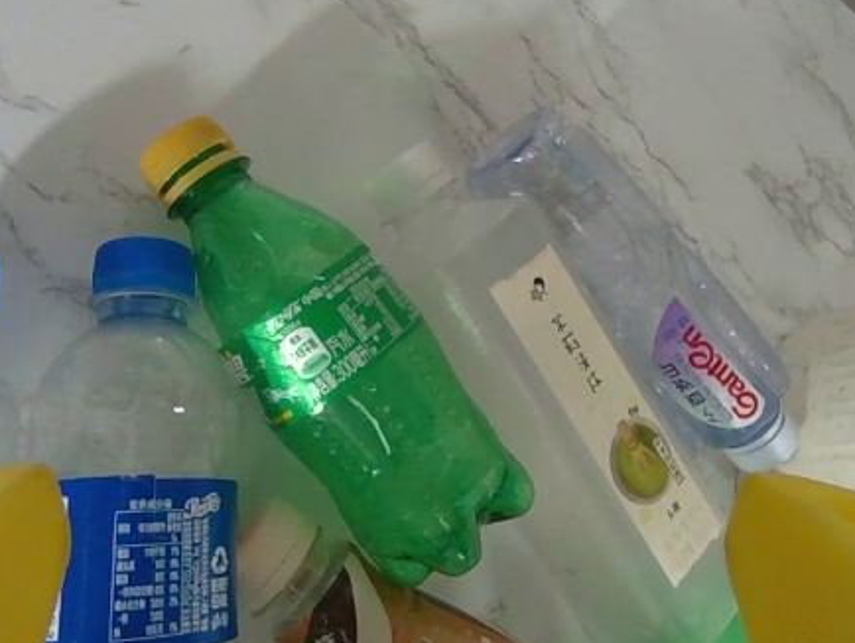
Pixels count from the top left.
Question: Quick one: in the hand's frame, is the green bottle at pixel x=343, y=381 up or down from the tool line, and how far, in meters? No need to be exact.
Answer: Shift 0.06 meters down.

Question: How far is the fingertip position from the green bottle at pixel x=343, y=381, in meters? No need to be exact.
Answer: Close to 0.13 meters.

